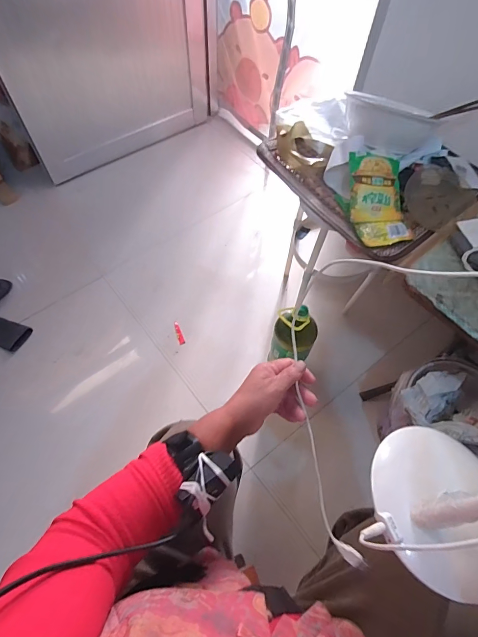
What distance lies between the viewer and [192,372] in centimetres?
107.2

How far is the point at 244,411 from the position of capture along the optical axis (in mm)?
425

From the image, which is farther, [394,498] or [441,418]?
[441,418]

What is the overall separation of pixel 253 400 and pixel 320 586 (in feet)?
1.028

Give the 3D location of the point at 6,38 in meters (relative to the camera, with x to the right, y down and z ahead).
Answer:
(-0.699, -0.830, 1.110)

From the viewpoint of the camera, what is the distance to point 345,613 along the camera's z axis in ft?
1.479

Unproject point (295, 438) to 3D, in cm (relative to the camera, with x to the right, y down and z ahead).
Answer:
(14.9, 32.3, 93.1)

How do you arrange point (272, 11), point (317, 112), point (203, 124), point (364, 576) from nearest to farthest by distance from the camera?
1. point (364, 576)
2. point (317, 112)
3. point (272, 11)
4. point (203, 124)

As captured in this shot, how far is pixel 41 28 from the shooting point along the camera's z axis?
1.171 m

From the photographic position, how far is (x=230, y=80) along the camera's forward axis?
63.26 inches

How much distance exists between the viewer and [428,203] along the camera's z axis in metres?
0.752

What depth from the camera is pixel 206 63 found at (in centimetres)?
157.5

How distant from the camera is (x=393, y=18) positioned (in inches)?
35.97

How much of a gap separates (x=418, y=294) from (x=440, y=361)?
26.9 centimetres

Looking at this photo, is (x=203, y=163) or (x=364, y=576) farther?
(x=203, y=163)

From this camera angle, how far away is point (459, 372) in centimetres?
81.9

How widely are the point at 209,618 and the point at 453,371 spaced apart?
2.475 ft

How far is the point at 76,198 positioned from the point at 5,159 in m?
0.301

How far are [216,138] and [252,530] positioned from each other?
170.5 centimetres

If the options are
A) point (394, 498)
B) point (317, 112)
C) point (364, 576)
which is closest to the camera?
point (394, 498)

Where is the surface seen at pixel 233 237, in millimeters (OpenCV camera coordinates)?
(-25, -297, 1372)

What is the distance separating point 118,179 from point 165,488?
5.531 feet
